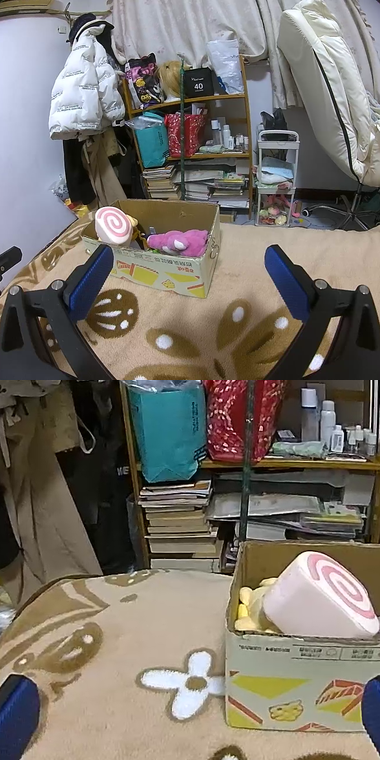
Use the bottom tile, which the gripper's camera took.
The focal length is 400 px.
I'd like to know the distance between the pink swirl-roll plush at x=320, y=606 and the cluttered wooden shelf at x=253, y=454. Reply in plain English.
Between the pink swirl-roll plush at x=320, y=606 and the cluttered wooden shelf at x=253, y=454, the distance is 79.9 cm.
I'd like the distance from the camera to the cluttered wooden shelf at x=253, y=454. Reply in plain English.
From the viewpoint of this photo, the cluttered wooden shelf at x=253, y=454 is 99.4 cm away.
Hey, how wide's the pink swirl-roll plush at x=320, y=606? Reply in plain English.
The pink swirl-roll plush at x=320, y=606 measures 7.0 cm across.
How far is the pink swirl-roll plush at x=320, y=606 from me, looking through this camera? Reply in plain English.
The camera sees the pink swirl-roll plush at x=320, y=606 at a depth of 26.0 cm.
